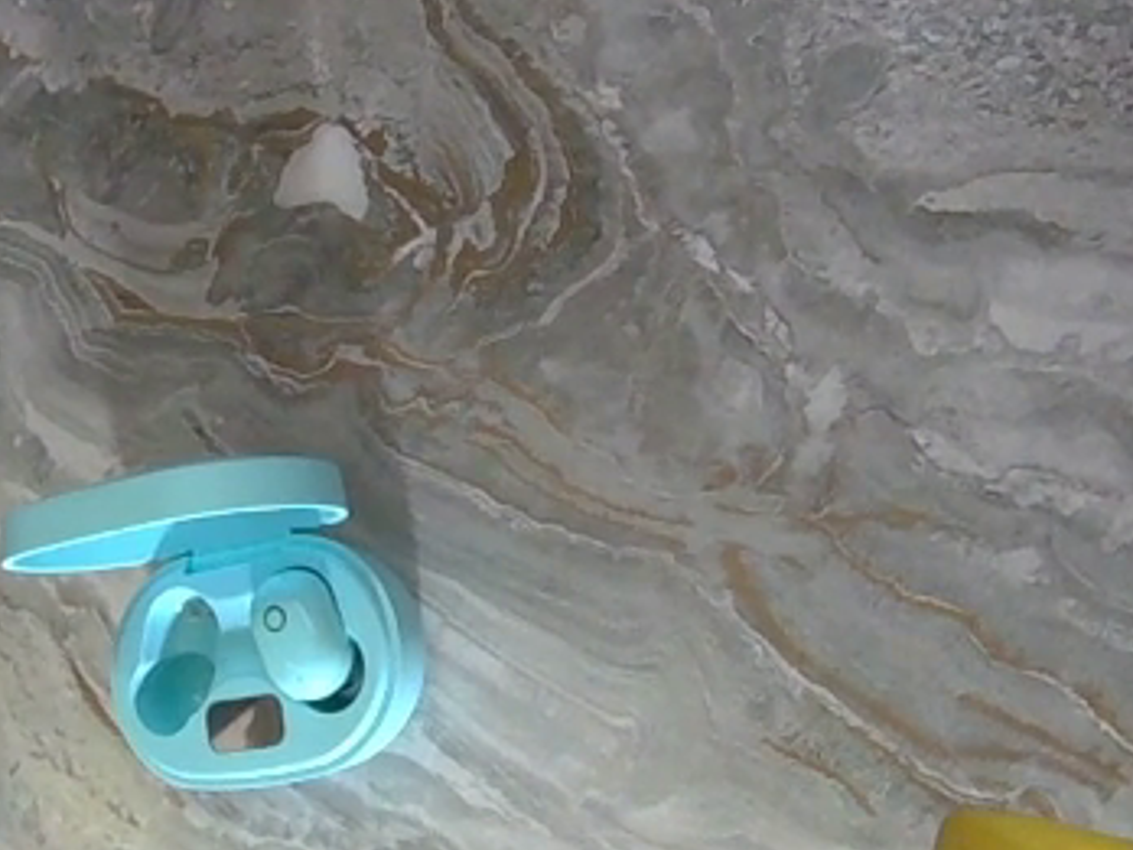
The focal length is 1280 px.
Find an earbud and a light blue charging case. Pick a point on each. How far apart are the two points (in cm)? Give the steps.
Earbud: pixel (304, 643), depth ≈ 20.5 cm
Light blue charging case: pixel (203, 711), depth ≈ 21.7 cm
Gap across the image ≈ 2.3 cm
Depth gap = 21.7 - 20.5 = 1.2 cm
Total distance = √(gap across the image² + depth gap²) = √(2.3² + 1.2²) = 2.6 cm
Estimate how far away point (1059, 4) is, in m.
0.19
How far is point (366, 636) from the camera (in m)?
0.20
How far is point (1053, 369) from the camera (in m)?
0.18
